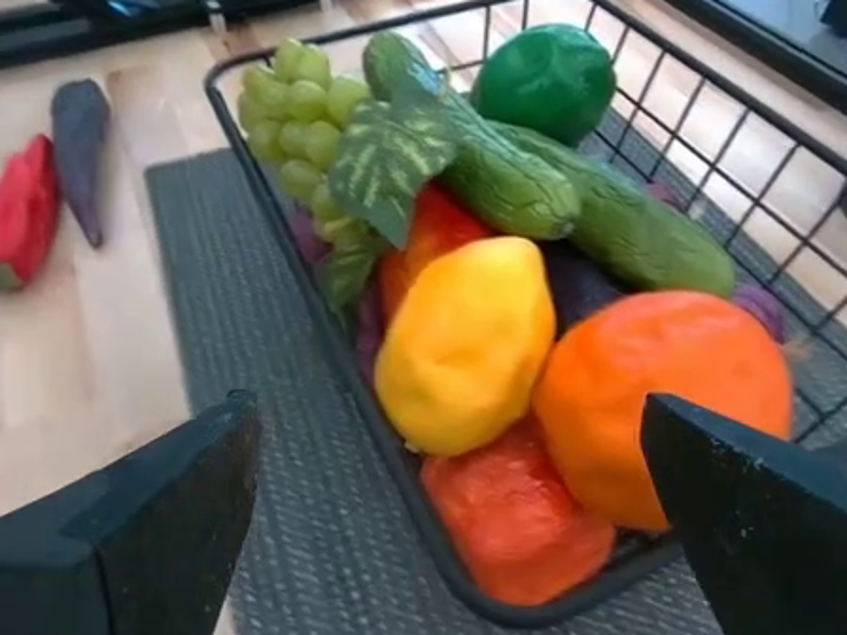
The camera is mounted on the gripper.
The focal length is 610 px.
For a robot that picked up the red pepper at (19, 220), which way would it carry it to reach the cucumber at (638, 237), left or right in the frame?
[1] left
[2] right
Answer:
2
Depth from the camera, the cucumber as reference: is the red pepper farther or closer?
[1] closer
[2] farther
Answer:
2
